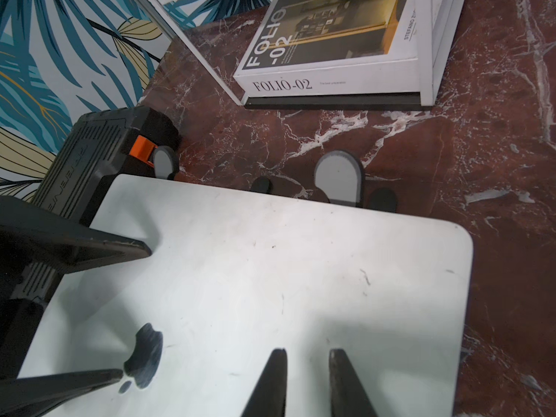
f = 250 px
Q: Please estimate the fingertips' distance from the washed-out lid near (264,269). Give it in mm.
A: That's about 52 mm.
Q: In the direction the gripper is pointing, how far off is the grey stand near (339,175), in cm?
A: 7.5 cm or so.
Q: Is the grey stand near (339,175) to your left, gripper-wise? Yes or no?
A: No
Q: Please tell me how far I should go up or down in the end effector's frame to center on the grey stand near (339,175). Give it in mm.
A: You'd move 45 mm up.
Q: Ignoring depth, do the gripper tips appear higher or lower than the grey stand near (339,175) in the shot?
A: The gripper tips are lower in the shot.
